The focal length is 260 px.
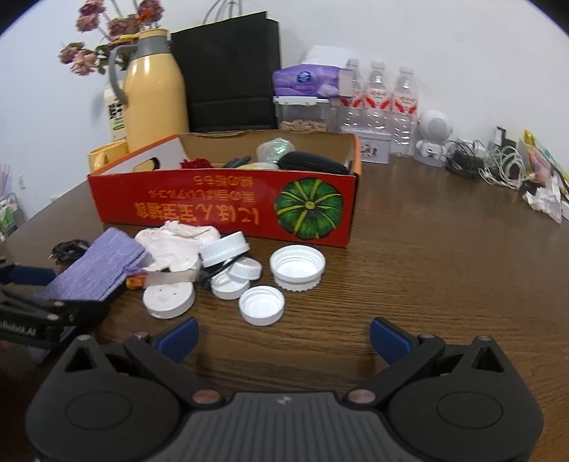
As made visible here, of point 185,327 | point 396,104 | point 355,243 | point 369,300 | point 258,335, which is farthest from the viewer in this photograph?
point 396,104

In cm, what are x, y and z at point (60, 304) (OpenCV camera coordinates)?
(-14.8, 3.1, 12.5)

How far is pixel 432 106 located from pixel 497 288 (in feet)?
1.723

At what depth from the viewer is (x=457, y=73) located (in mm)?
423

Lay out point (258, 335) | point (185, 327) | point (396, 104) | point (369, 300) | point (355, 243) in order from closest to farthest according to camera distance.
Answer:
1. point (185, 327)
2. point (258, 335)
3. point (369, 300)
4. point (355, 243)
5. point (396, 104)

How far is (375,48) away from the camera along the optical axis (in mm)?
450

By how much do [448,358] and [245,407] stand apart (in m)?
0.069

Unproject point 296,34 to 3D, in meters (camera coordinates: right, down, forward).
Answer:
(0.027, -0.533, 0.468)

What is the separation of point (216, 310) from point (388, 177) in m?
0.377

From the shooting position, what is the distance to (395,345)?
0.102m

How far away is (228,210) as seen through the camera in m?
0.246

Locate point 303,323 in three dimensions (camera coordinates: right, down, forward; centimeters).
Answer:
(1.2, 4.5, 17.5)

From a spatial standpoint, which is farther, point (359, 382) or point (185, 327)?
point (359, 382)

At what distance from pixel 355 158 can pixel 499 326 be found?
0.209 meters

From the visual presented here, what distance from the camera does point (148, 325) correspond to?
6.67 inches

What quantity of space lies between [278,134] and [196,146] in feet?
0.532

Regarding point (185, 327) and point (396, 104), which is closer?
point (185, 327)

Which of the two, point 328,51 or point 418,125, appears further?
point 418,125

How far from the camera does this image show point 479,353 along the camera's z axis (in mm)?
69

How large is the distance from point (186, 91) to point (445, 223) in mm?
599

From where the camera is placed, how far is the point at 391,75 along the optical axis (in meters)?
0.477

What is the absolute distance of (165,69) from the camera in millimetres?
381

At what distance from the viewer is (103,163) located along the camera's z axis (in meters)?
0.401
